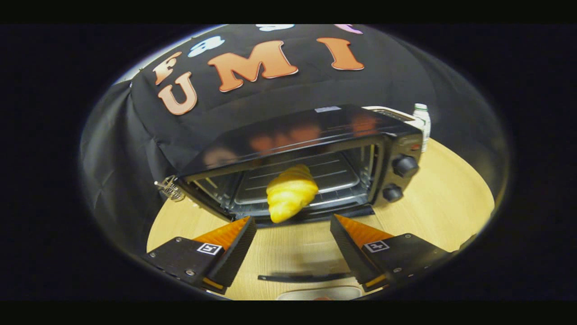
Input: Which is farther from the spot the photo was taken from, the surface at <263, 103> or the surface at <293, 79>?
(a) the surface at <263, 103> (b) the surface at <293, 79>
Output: a
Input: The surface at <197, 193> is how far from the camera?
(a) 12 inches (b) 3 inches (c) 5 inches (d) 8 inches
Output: d
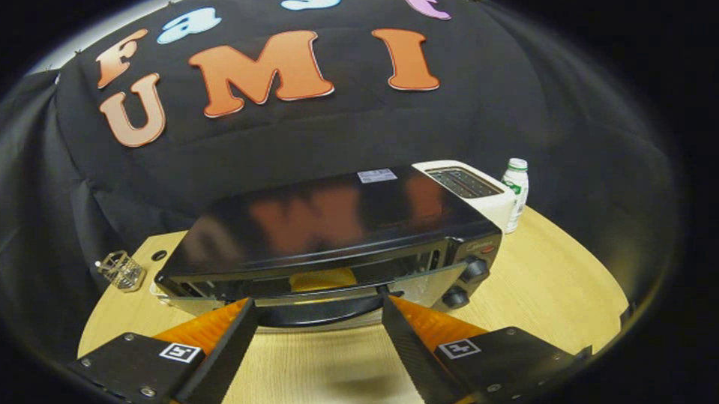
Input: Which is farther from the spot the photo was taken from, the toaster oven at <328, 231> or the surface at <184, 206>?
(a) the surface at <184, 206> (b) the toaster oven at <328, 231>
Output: a
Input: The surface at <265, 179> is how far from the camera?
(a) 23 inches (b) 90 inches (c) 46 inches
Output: a
